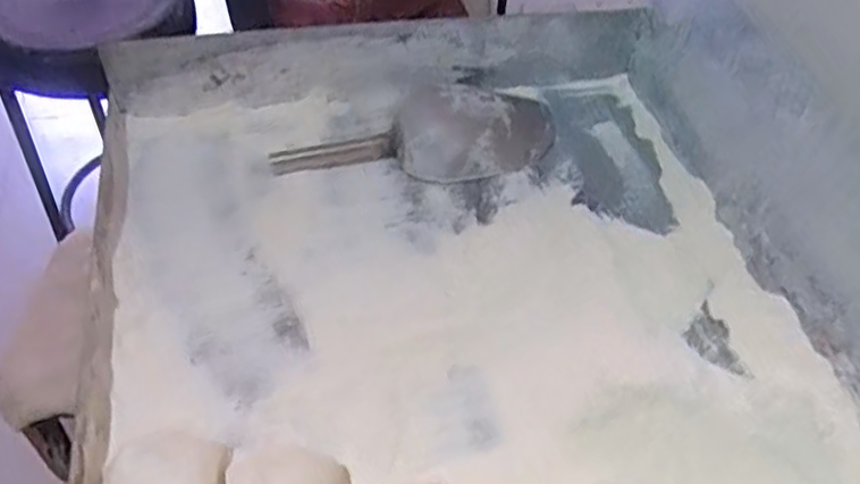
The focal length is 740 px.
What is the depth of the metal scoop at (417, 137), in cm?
77.9
